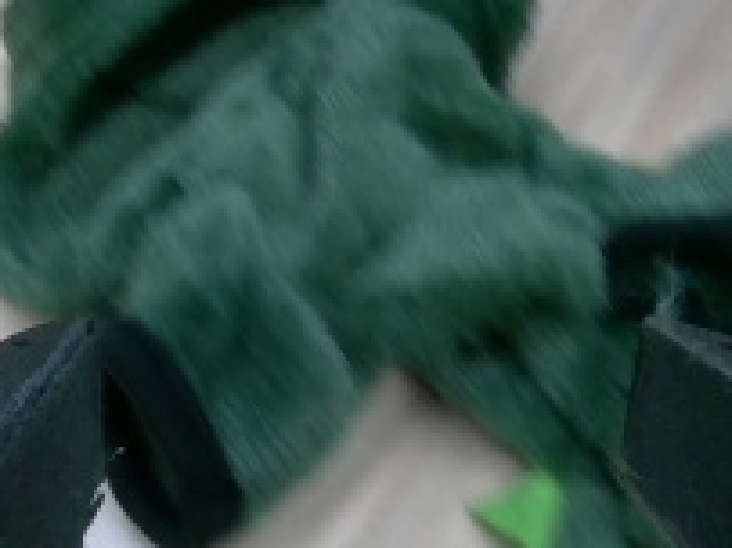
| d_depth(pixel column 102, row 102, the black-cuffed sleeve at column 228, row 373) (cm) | 7.4 |
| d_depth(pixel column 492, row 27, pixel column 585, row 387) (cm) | 2.9 |
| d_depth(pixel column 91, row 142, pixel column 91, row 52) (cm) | 2.9 |
